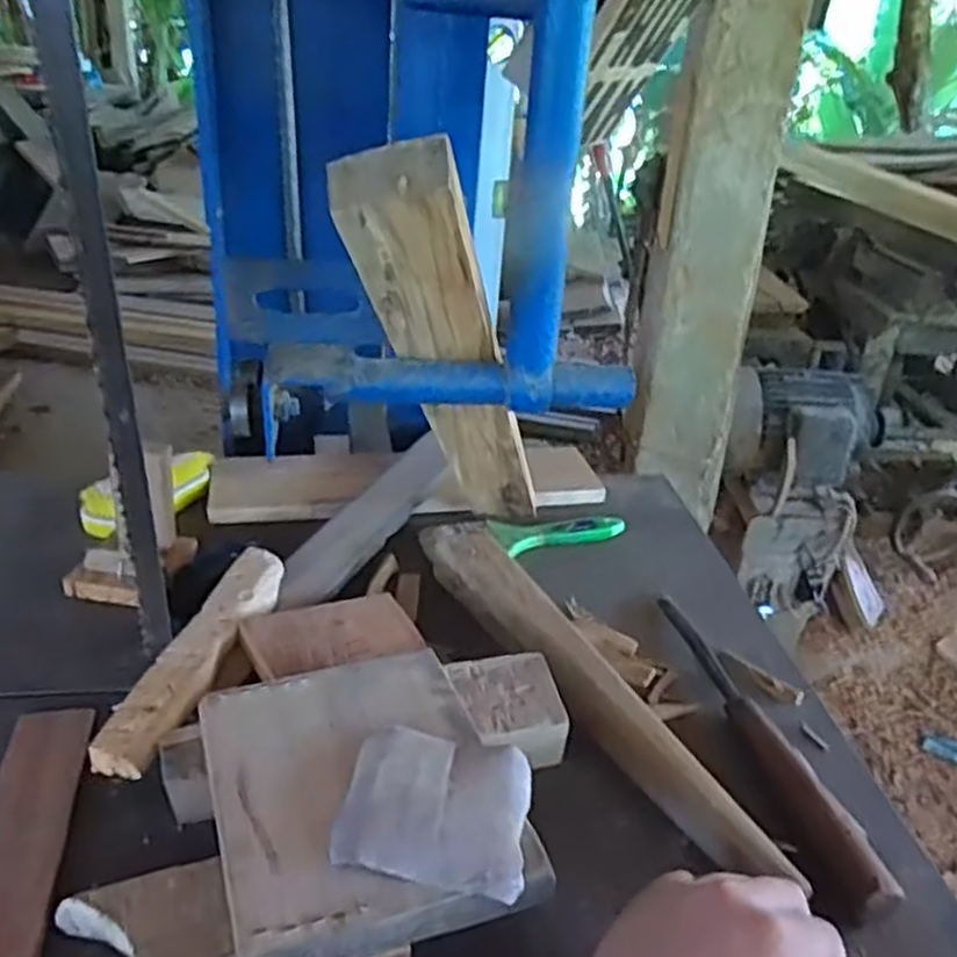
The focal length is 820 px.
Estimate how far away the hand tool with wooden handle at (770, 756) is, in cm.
57.9
